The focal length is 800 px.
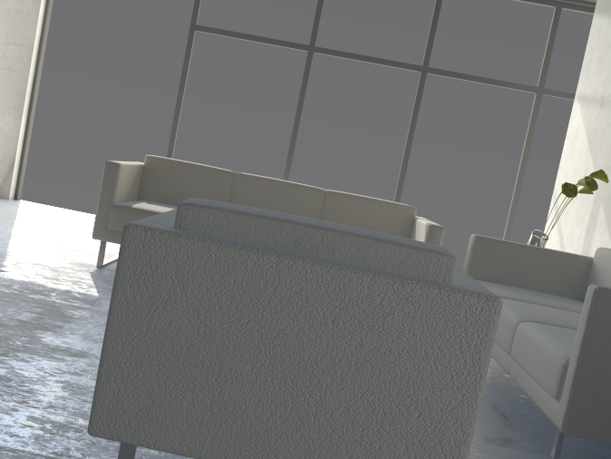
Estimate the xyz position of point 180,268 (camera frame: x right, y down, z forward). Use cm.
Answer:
(-24, 8, 156)

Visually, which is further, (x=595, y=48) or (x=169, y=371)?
(x=595, y=48)

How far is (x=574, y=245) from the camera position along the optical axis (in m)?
5.17

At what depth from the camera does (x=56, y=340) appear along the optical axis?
278 cm

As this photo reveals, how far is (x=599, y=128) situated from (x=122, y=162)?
9.64ft

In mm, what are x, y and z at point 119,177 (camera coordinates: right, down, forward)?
(-1028, -288, 4380)

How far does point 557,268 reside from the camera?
414 cm

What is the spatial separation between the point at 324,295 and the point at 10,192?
5829 millimetres

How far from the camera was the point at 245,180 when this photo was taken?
4938mm

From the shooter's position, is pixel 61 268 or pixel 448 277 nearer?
pixel 448 277

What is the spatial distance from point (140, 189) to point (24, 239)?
2.55 feet

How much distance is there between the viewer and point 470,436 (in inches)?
61.9

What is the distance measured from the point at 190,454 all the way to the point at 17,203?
5.55m

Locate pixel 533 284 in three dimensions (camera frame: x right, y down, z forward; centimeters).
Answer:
(114, 28, 414)

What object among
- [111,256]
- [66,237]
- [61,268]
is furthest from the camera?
[66,237]

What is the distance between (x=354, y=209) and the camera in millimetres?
4934

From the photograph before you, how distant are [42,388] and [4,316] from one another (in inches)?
31.7

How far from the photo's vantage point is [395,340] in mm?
1561

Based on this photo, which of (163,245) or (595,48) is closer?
(163,245)

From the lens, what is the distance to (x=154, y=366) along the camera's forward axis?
1.57 metres

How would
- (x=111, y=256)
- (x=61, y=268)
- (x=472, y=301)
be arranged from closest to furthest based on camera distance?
(x=472, y=301) < (x=61, y=268) < (x=111, y=256)

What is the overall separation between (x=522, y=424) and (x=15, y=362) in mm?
1797

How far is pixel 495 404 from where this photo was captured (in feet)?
10.5
